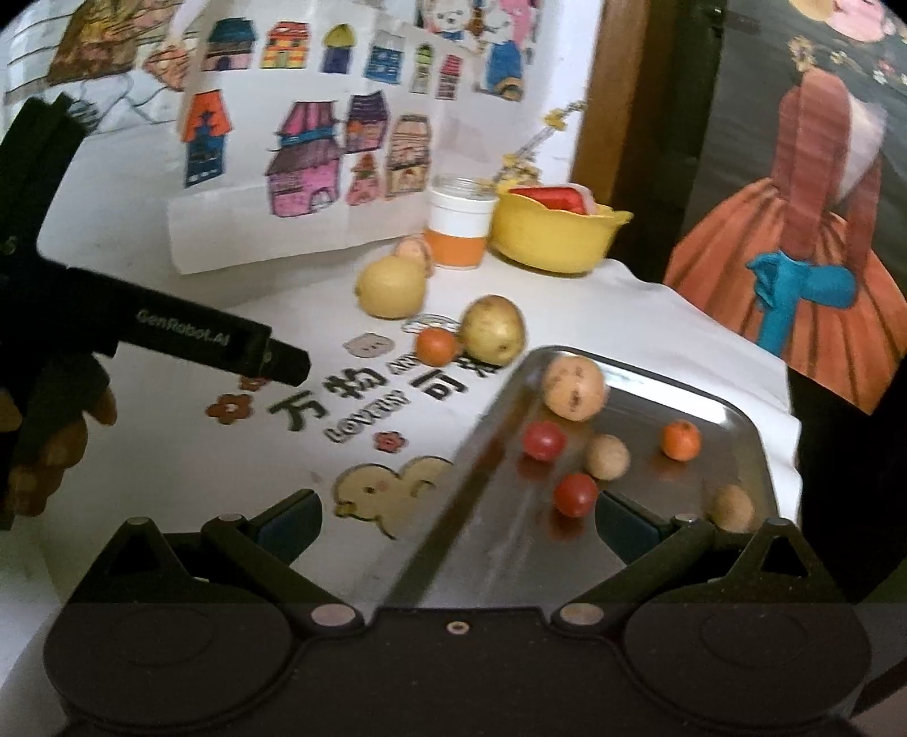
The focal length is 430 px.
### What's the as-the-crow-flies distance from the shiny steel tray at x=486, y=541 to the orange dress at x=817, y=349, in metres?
0.865

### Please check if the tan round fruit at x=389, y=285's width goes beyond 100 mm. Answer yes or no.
no

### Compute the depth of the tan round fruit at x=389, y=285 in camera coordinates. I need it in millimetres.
340

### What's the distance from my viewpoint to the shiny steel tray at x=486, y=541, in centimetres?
19.7

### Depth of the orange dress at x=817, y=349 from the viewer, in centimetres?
63.7

